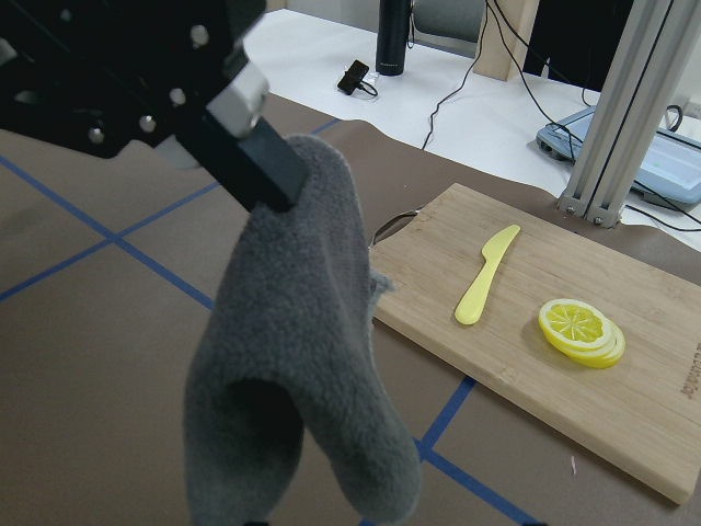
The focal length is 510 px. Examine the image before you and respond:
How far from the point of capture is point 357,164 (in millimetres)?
689

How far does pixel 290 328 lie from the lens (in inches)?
6.45

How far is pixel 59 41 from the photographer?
0.155 metres

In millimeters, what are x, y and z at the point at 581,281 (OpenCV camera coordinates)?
(229, 20, 505)

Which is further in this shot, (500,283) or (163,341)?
(500,283)

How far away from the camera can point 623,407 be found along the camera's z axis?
1.297 feet

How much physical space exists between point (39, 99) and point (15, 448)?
31.0 cm

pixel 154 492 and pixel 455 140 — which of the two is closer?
pixel 154 492

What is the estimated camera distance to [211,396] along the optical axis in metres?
0.164

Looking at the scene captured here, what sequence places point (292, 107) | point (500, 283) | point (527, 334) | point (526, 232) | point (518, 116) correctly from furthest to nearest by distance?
point (518, 116) → point (292, 107) → point (526, 232) → point (500, 283) → point (527, 334)

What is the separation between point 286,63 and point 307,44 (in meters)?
0.154

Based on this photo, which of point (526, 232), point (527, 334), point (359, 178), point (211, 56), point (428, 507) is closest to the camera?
point (211, 56)

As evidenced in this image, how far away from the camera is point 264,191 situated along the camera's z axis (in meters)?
0.185

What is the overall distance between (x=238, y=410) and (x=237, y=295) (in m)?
0.038

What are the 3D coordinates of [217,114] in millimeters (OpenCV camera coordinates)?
(-45, -49, 171)

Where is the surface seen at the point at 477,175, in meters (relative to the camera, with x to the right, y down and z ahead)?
(0.168, -0.114, 0.678)

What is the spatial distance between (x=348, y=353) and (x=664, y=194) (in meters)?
0.833

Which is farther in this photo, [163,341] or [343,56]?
[343,56]

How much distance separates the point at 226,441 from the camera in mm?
168

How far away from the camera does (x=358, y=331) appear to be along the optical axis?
184 mm

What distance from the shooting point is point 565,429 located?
1.271ft

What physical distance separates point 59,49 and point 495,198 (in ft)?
1.808

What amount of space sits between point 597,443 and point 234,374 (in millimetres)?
323
